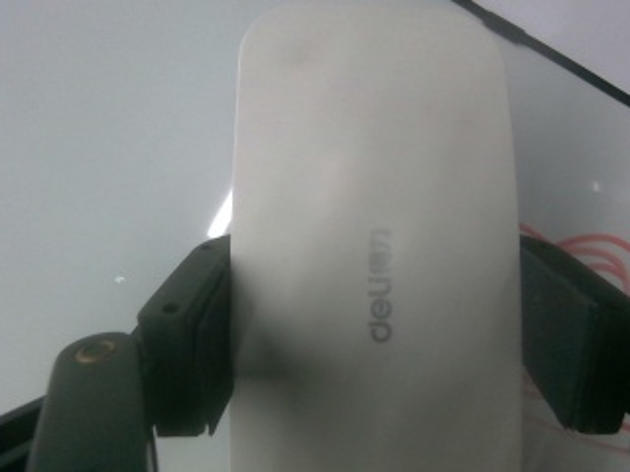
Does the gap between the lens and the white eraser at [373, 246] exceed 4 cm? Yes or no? yes
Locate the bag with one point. I can't spot any bag.
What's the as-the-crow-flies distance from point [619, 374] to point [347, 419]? 4.7 cm
